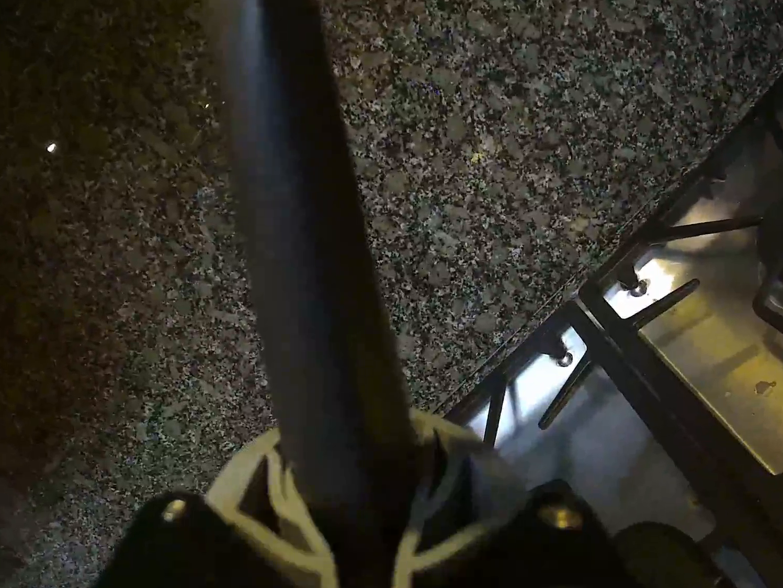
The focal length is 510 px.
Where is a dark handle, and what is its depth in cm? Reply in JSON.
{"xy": [333, 374], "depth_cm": 8.2}
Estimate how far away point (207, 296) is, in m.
0.48
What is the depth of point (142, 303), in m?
0.48
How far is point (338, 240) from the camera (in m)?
0.08
